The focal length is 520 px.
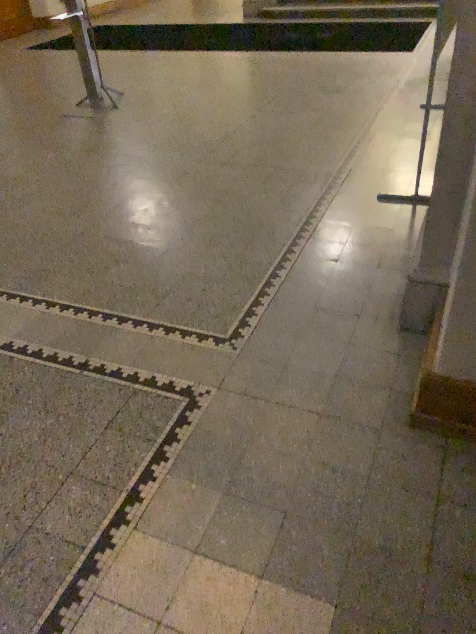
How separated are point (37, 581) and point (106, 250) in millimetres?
1825

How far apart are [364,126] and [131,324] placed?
2.87 metres

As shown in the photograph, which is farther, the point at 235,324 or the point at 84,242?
the point at 84,242

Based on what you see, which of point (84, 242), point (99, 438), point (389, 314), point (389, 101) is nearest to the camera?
point (99, 438)

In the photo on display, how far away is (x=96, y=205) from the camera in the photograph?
11.1 feet

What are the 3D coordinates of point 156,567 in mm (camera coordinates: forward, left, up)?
(1435, 221, -704)

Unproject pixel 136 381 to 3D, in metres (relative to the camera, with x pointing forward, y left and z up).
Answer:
(2.05, 0.39, -0.28)

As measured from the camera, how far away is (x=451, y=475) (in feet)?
5.27

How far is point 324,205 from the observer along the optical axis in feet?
10.3

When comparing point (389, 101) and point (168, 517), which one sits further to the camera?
point (389, 101)

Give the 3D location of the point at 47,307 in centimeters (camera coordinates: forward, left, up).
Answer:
(250, 91, 1)

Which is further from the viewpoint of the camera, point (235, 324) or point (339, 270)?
point (339, 270)

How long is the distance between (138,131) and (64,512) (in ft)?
12.3

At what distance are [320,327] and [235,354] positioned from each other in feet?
1.27

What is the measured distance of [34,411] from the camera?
1961 millimetres

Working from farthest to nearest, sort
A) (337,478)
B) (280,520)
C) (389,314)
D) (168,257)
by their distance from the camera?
(168,257) → (389,314) → (337,478) → (280,520)

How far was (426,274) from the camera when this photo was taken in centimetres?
198

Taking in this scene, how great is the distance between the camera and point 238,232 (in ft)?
9.67

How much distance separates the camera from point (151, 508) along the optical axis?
1586 mm

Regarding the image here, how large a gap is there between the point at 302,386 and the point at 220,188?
6.21 ft

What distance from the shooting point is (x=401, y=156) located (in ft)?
12.0

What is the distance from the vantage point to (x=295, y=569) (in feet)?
4.58

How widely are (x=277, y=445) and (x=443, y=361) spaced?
61cm
